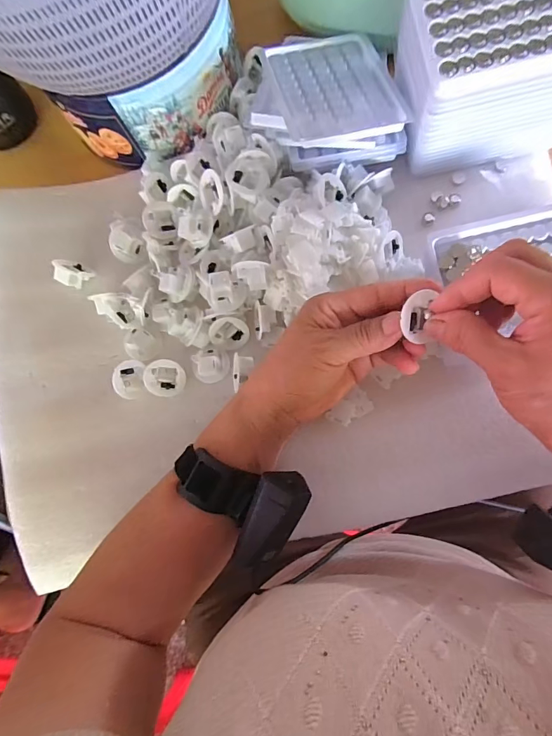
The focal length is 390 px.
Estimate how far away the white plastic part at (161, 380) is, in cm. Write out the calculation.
Endpoints: (142, 378), (186, 378)
Physical size ≈ 3.8 cm
Size in the image = 186 - 142 = 44 px
Depth = focal length · physical size / size in the image = 390 · 3.8 / 44 = 33.7 cm
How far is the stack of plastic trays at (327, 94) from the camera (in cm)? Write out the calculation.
Endpoints: (246, 116), (409, 116)
Physical size ≈ 13.5 cm
Size in the image = 409 - 246 = 163 px
Depth = focal length · physical size / size in the image = 390 · 13.5 / 163 = 32.3 cm
